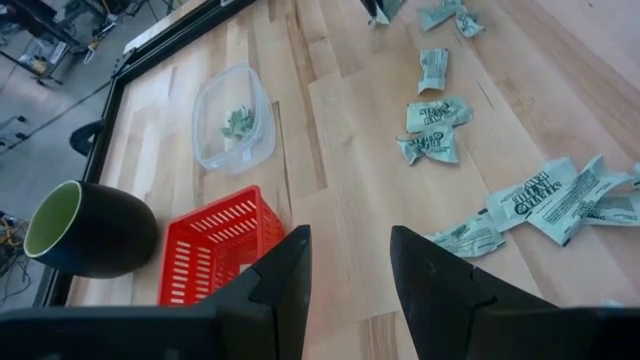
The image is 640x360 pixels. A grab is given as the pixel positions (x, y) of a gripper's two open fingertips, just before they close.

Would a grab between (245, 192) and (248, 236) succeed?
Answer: Yes

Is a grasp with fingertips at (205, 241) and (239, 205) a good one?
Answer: No

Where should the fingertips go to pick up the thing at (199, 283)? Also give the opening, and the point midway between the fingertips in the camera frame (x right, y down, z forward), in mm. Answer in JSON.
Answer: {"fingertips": [[252, 246], [304, 243]], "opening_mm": 55, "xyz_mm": [-40, 55, 287]}

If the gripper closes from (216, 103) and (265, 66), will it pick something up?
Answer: No

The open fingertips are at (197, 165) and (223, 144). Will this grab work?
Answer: Yes

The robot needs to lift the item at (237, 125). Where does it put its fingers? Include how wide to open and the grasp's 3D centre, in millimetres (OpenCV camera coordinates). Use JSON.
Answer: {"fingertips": [[225, 141], [281, 103]], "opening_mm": 90, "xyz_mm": [-90, -77, 414]}

